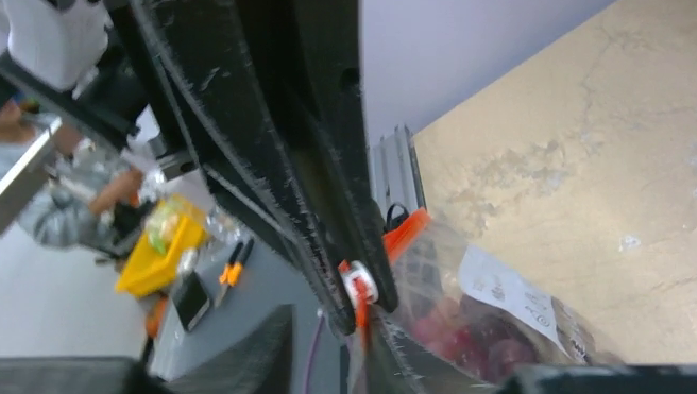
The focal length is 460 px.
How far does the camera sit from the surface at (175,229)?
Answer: 1115 millimeters
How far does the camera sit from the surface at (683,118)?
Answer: 434 millimeters
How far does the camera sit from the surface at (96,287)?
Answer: 2591 millimeters
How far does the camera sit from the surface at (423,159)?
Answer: 672 millimeters
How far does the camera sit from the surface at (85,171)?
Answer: 1252 millimeters
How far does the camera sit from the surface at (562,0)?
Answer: 611 millimeters
